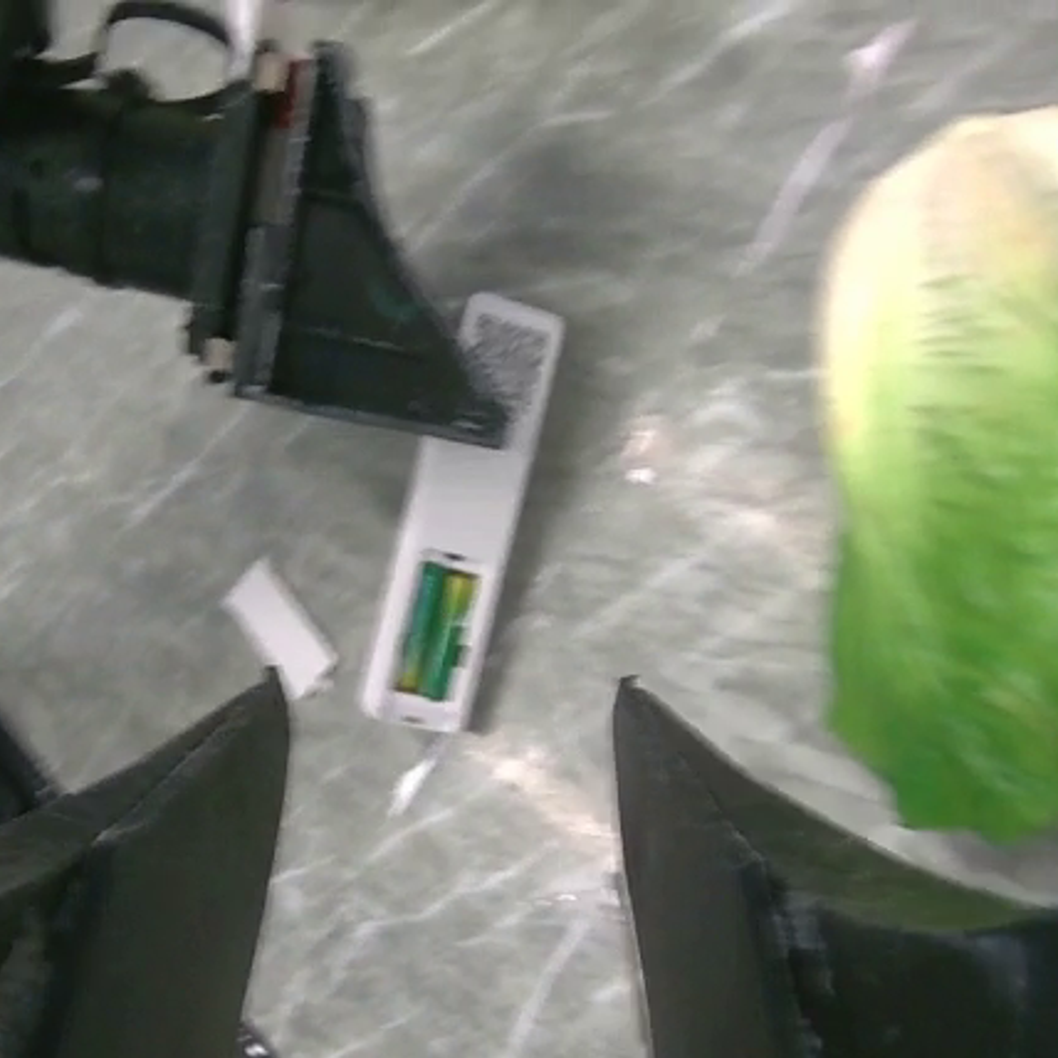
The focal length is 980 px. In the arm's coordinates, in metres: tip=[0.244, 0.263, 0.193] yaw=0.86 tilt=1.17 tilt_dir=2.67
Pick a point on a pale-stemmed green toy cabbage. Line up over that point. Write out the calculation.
Pale-stemmed green toy cabbage: pixel (1036, 320)
Going straight down, the gripper lands at: (745, 765)
Offset right in the image: about 0.089 m
Offset up in the image: about 0.086 m
Image right, in the arm's axes = (cos(yaw), sin(yaw)) = (cos(0.86), sin(0.86)) = (0.652, 0.758)
Image up, in the arm's axes = (-sin(yaw), cos(yaw)) = (-0.758, 0.652)
Move = offset right * image right + offset up * image up = 0.089 * (0.652, 0.758) + 0.086 * (-0.758, 0.652) = (-0.007, 0.124) m
New position = tip + move = (0.244, 0.263) + (-0.007, 0.124) = (0.237, 0.387) m
Length of the move = sqrt((-0.007)^2 + 0.124^2) = 0.124 m
Lined up already (within 0.02 m)? 0.124 >= 0.02, so no
